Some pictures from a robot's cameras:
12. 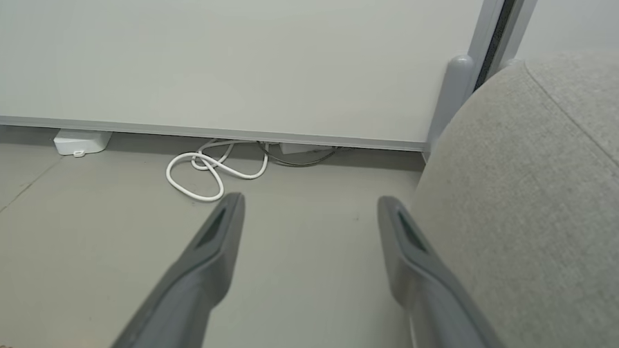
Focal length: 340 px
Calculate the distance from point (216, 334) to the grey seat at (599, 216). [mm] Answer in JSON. {"estimate_mm": 411}
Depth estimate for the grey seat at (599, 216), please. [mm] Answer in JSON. {"estimate_mm": 134}
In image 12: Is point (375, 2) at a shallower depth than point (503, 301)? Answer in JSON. {"estimate": false}
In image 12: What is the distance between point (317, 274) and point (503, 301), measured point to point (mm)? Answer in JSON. {"estimate_mm": 349}
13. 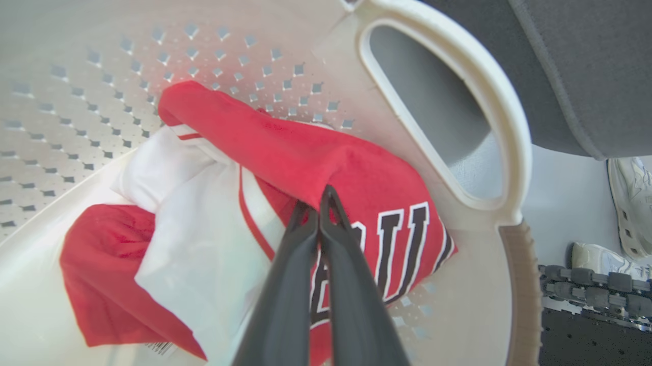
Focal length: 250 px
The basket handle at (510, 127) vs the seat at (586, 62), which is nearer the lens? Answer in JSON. {"estimate": "basket handle"}
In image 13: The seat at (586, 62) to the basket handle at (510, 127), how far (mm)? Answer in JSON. {"estimate_mm": 204}
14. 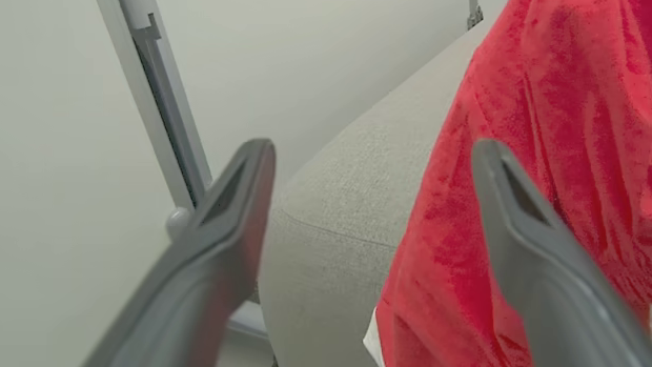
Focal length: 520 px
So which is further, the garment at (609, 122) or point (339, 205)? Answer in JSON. {"estimate": "point (339, 205)"}
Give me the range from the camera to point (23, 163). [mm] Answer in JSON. {"estimate_mm": 585}
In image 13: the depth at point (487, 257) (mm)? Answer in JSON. {"estimate_mm": 114}
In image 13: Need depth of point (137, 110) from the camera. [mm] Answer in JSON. {"estimate_mm": 142}
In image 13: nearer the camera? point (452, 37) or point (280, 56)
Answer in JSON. {"estimate": "point (452, 37)"}
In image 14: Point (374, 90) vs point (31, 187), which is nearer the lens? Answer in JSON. {"estimate": "point (31, 187)"}
